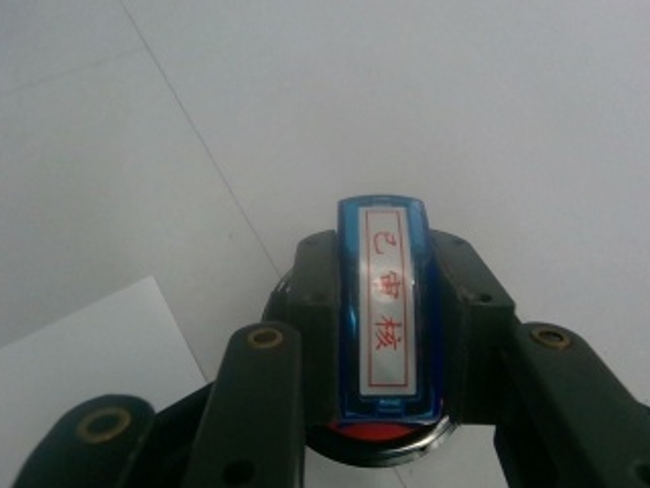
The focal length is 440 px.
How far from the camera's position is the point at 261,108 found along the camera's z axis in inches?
7.10

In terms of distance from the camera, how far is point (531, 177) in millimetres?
183

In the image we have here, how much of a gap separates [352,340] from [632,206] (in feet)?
0.542

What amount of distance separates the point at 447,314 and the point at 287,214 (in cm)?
9.6

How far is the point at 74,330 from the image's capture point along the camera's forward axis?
14.1cm

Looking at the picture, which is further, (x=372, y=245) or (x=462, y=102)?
(x=462, y=102)

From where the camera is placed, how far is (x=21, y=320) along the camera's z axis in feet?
0.462

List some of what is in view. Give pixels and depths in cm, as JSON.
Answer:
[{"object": "white paper label", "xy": [388, 314], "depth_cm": 8.3}]

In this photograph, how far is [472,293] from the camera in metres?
0.074

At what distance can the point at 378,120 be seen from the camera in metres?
0.185

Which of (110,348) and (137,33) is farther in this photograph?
(137,33)

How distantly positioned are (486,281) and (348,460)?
5.6cm

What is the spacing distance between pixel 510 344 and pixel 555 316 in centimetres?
10.6

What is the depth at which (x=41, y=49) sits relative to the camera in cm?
17.9

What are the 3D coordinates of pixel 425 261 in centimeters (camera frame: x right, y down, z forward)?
(2.0, 0.3, 8.7)

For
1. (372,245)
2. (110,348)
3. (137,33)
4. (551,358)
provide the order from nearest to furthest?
(551,358), (372,245), (110,348), (137,33)

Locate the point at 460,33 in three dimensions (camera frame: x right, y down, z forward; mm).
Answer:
(65, -101, 209)

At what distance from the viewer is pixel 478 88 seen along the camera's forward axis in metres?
0.198
